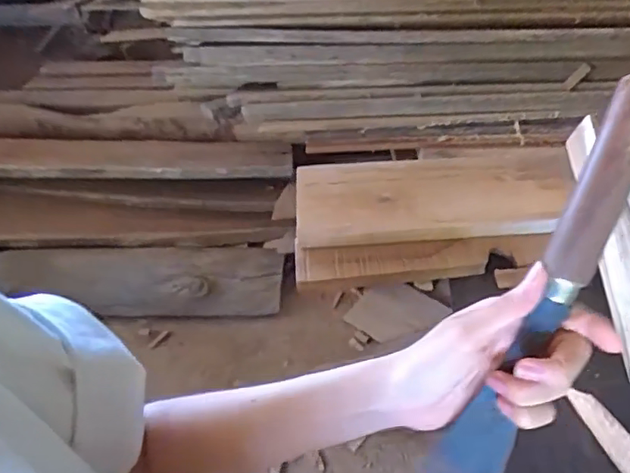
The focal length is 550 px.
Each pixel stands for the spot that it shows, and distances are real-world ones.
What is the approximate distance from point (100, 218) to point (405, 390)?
4.721 feet

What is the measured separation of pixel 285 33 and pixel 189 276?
25.94 inches

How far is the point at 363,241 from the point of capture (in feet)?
1.639

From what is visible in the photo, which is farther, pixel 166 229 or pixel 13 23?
pixel 13 23

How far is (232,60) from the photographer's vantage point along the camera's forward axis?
1544 millimetres

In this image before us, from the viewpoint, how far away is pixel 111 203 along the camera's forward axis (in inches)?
62.39

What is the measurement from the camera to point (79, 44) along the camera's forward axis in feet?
7.251

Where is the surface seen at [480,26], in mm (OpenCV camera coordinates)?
(425, -540, 1380)

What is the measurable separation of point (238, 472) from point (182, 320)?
103.8cm

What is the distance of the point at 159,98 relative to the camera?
1731 millimetres

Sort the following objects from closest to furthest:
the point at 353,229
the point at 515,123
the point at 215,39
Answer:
1. the point at 353,229
2. the point at 515,123
3. the point at 215,39

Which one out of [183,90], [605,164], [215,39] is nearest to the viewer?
[605,164]

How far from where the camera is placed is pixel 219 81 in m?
1.601

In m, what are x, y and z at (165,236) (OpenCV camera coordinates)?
(-0.389, 0.002, 1.567)

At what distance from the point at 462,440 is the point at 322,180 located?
0.303m

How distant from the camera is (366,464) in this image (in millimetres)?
1108

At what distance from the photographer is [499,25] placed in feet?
4.473

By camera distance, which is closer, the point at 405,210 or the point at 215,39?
the point at 405,210

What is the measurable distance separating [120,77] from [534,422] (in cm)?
179.9

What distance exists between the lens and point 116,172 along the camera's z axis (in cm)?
151.3

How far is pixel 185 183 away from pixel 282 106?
332 millimetres

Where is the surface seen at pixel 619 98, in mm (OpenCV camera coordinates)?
(165, -75, 280)
